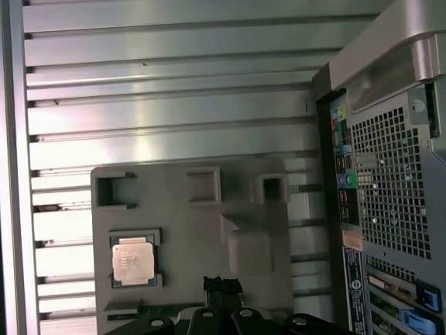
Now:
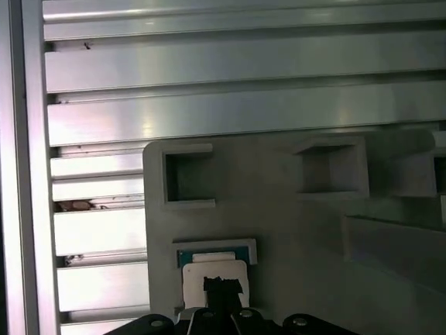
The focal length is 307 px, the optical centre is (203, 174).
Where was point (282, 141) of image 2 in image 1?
[181, 166]
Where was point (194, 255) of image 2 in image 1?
[120, 239]
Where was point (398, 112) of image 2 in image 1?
[262, 146]
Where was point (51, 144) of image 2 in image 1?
[32, 168]
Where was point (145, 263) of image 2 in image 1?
[92, 245]
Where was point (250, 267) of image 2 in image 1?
[155, 247]
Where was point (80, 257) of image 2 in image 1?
[51, 241]
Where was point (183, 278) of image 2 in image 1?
[113, 254]
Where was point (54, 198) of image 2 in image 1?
[34, 204]
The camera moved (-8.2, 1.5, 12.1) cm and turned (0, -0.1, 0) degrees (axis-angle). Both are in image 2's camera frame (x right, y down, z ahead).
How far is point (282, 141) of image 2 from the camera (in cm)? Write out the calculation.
Same point in image 1: (181, 166)
Lens distortion: small
With the camera's turn undone = (181, 166) rotated by (0, 0.1, 0) degrees = (182, 166)
Shift in x = 182 − 282 = -100 px
Pixels from centre = 182 − 203 = -21 px
Depth = (focal length × move right − pixels from centre × move ahead) / shift = (307 × (-8.2) − (-21) × 12.1) / (-100) = (-2517.4 − (-254.1)) / (-100) = -2263.3 / (-100) = 22.6 cm
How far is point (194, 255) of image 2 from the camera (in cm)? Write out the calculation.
Same point in image 1: (120, 239)
Lens distortion: small
With the camera's turn undone = (120, 239) rotated by (0, 0.1, 0) degrees = (121, 239)
Shift in x = 121 − 194 = -73 px
Pixels from centre = 121 − 203 = -82 px
Depth = (focal length × move right − pixels from centre × move ahead) / shift = (307 × (-8.2) − (-82) × 12.1) / (-73) = (-2517.4 − (-992.2)) / (-73) = -1525.2 / (-73) = 20.9 cm
